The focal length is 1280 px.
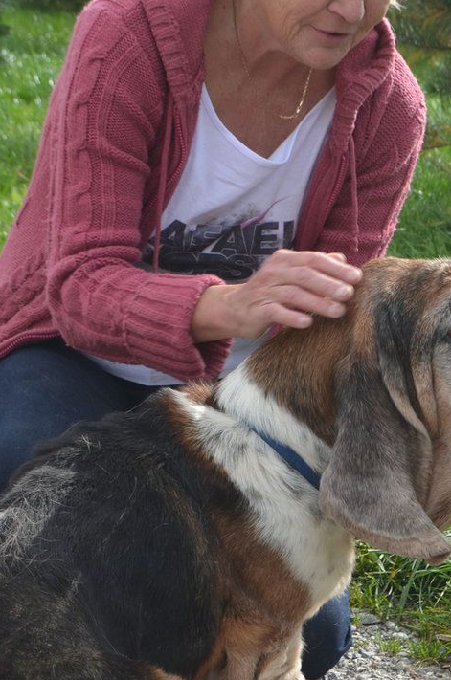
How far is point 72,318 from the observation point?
3624mm

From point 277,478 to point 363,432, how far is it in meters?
0.27

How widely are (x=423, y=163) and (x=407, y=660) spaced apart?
401 centimetres

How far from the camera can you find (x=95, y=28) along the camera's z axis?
3792 millimetres

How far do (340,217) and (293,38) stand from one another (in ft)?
2.32

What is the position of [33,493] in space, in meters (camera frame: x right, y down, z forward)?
(-0.45, 0.36, 3.07)

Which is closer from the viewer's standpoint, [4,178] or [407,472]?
[407,472]

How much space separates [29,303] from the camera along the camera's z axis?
4.04 metres

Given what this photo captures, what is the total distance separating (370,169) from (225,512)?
5.07 feet

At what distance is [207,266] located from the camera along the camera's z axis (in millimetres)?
4162

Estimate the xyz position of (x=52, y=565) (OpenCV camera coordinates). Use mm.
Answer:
(-389, 509, 2925)

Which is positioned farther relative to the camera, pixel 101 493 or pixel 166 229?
pixel 166 229

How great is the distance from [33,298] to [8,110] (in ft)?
22.6

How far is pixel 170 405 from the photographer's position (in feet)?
10.8

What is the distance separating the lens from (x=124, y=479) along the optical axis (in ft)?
10.1

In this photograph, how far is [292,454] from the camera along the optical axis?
314 centimetres

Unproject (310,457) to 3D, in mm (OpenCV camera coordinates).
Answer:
(210, 290, 3147)

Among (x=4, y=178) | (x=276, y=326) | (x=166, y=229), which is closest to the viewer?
(x=276, y=326)

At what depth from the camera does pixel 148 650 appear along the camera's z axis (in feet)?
9.82

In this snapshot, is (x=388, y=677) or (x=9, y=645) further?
(x=388, y=677)

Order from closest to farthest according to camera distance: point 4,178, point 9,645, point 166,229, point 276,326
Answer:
point 9,645 → point 276,326 → point 166,229 → point 4,178

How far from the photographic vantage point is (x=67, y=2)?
50.4ft

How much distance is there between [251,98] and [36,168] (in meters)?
0.77
